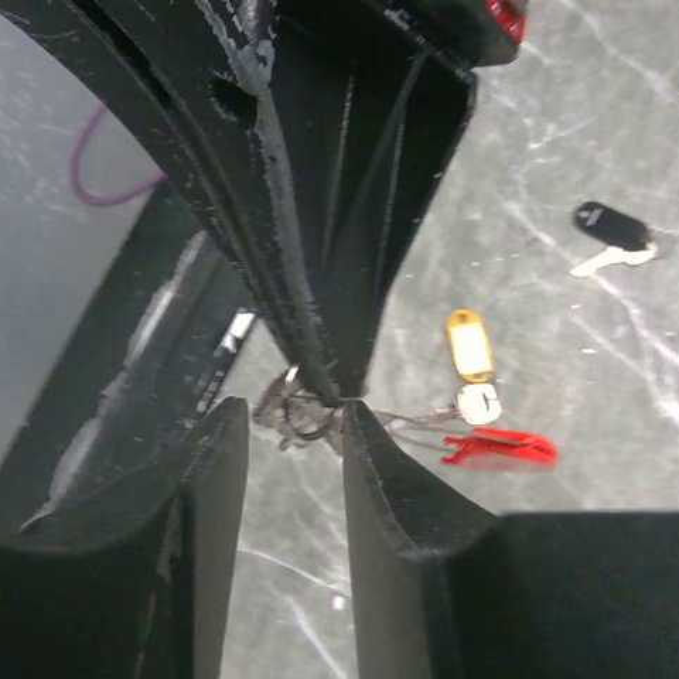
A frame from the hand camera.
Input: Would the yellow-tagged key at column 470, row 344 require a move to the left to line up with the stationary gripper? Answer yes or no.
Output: yes
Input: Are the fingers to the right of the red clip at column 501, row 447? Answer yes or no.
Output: no
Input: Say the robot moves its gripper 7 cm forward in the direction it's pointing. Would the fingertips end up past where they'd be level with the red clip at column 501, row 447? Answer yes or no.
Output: no
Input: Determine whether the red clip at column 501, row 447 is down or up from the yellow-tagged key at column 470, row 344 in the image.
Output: down
